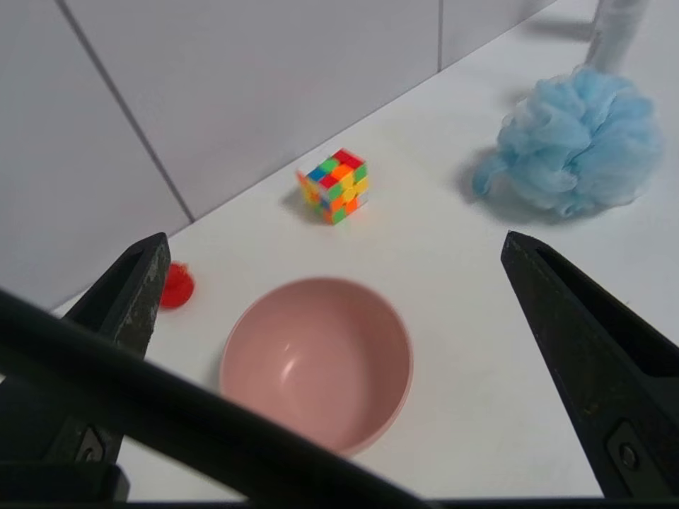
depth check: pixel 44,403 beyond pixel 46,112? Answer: no
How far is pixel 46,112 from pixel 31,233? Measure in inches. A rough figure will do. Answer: around 5 inches
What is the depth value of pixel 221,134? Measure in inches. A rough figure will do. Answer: around 20 inches
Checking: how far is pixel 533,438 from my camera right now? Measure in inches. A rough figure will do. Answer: around 14 inches
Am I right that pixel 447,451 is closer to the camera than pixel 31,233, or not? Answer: yes
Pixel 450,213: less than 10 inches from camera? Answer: no
